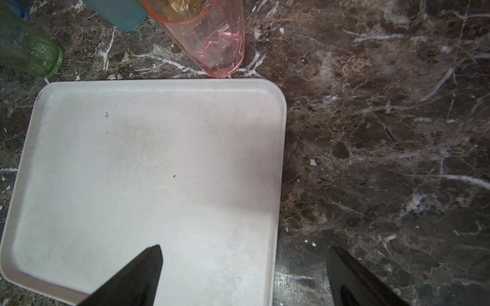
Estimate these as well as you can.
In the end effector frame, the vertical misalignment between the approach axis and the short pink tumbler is 4.3 inches up.
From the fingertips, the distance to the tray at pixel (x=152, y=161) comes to 7.1 inches.
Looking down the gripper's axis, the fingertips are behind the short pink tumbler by 4.6 inches.
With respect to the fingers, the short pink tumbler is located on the left.
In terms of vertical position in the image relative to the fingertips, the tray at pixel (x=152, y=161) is further up.
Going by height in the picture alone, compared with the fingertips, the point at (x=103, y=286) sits lower.
